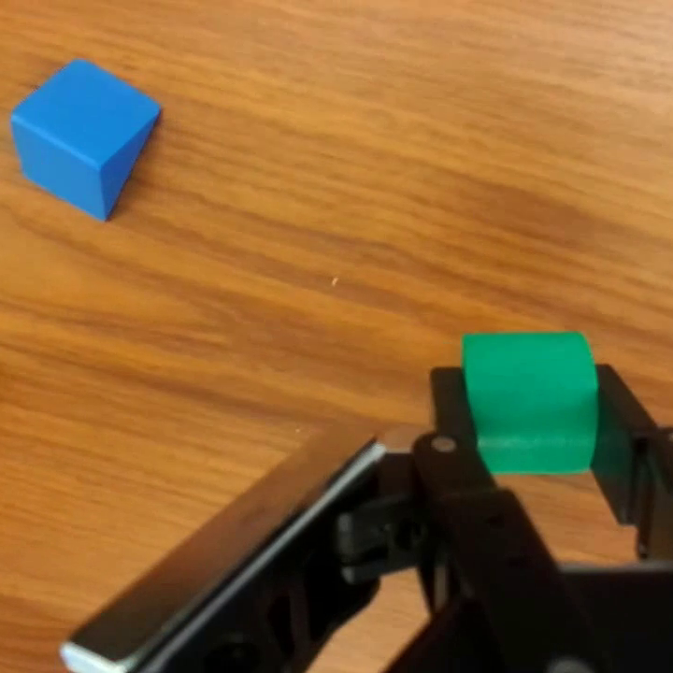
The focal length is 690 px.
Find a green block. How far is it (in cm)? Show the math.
Location: (530, 403)
Opposite edges: (529, 333), (531, 474)
Span in pixels = √((531 - 529)² + (474 - 333)²) = 141 px
True span ≈ 3.3 cm
Distance = focal length × true span / span in pixels = 690 × 3.3 / 141 = 16.1 cm
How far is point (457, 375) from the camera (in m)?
0.160
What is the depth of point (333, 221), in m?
0.212
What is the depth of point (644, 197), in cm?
20.3
